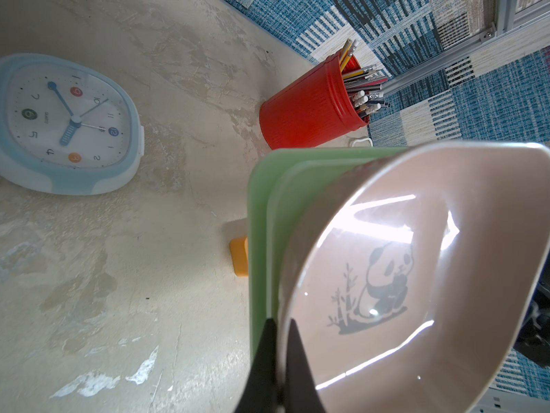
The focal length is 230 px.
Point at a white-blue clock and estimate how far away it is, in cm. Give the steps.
Location: (59, 125)
Edges: (56, 193), (66, 60)
Span in pixels = √((66 − 56)² + (193 − 60)²) = 133 px
Real span ≈ 10.0 cm
Distance = focal length × real span / span in pixels = 230 × 10.0 / 133 = 17.3 cm
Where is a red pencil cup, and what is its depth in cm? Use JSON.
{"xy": [313, 110], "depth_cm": 33.9}
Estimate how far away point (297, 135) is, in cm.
37.3
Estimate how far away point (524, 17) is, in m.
0.61
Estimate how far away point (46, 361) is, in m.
0.17
